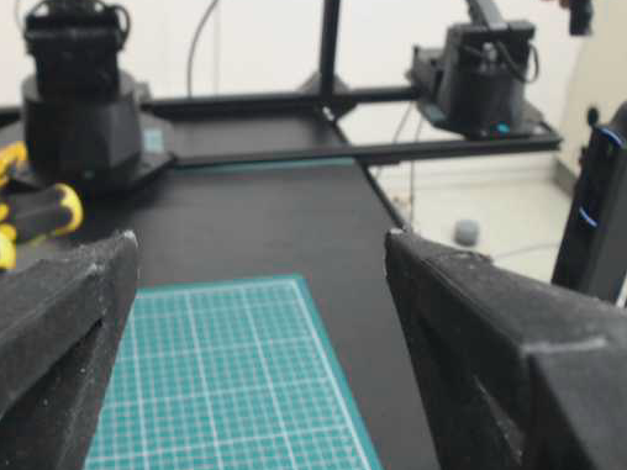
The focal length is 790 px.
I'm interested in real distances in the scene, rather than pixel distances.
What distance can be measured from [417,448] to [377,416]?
4.0 cm

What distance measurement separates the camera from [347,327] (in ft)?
2.211

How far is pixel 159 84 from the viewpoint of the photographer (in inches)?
74.83

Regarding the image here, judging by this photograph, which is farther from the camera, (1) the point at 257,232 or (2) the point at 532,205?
(2) the point at 532,205

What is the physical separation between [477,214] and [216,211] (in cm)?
146.6

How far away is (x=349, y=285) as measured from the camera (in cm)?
72.4

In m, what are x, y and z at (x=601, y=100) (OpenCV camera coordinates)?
(0.786, -0.367, 2.166)

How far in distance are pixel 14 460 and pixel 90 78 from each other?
0.717 metres

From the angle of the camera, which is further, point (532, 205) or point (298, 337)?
point (532, 205)

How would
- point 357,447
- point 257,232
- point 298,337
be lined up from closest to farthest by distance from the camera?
point 357,447, point 298,337, point 257,232

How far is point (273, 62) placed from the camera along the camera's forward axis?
77.32 inches

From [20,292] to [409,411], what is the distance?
0.513m

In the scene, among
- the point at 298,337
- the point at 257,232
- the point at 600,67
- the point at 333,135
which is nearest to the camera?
the point at 298,337

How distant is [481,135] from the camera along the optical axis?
946 mm

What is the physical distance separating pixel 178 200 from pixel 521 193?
1.651 metres

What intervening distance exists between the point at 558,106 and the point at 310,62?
803mm

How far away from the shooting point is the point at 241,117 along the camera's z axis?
993 millimetres

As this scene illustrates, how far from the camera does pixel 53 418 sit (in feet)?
0.418

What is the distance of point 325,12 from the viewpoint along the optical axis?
95.2 centimetres

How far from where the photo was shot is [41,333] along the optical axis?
106mm

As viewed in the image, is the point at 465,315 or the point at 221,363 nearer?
the point at 465,315

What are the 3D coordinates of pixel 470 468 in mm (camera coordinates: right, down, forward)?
(25, 37, 126)

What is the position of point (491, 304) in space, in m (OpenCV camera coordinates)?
(0.026, 0.010, 0.114)
